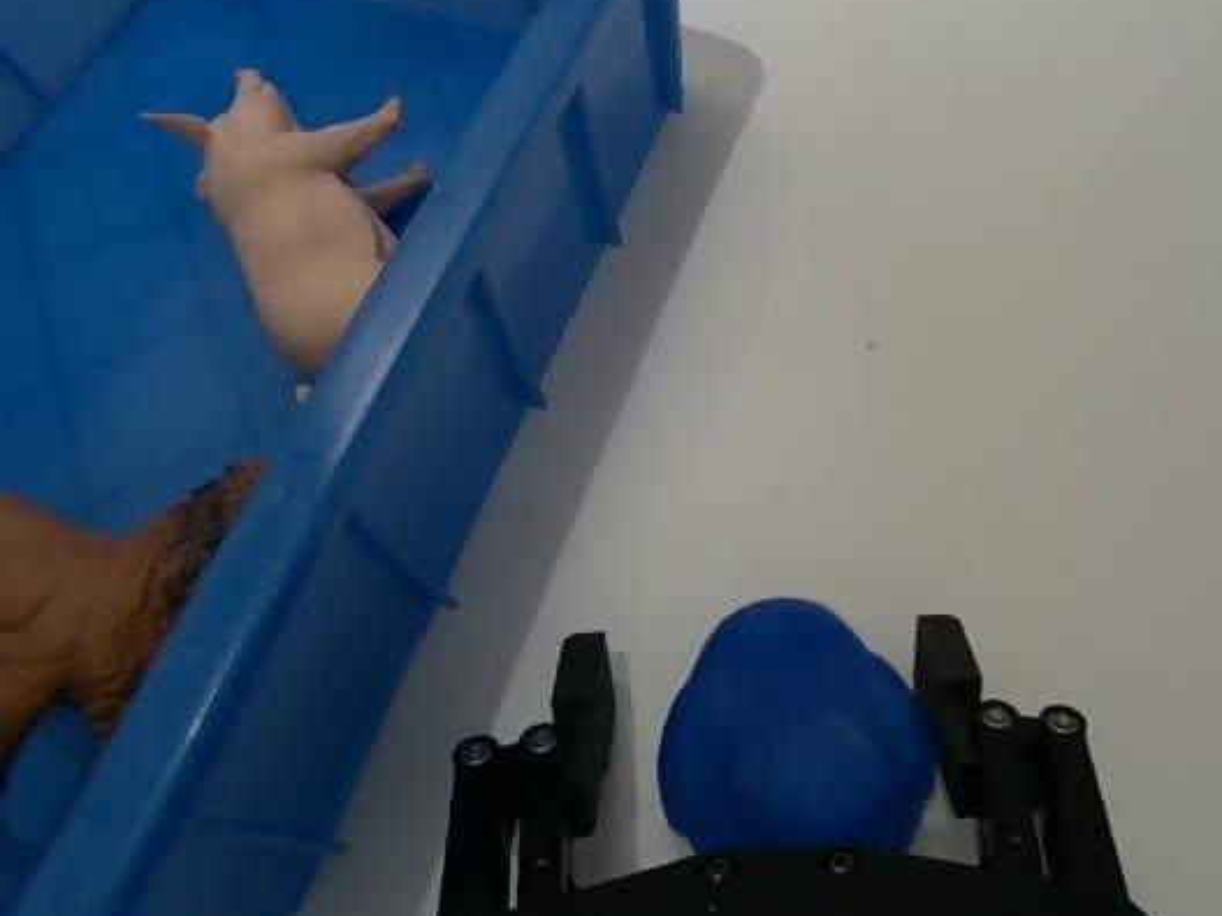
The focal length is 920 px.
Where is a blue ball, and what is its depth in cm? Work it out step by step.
Position in the image: (794, 724)
Edge pixels: (663, 726), (925, 723)
Apparent span = √((925 − 663)² + (726 − 723)²) = 262 px
Physical span ≈ 4.5 cm
Depth = focal length × physical span / apparent span = 920 × 4.5 / 262 = 15.8 cm
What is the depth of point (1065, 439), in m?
0.20
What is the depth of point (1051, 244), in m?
0.22
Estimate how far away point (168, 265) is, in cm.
22.0
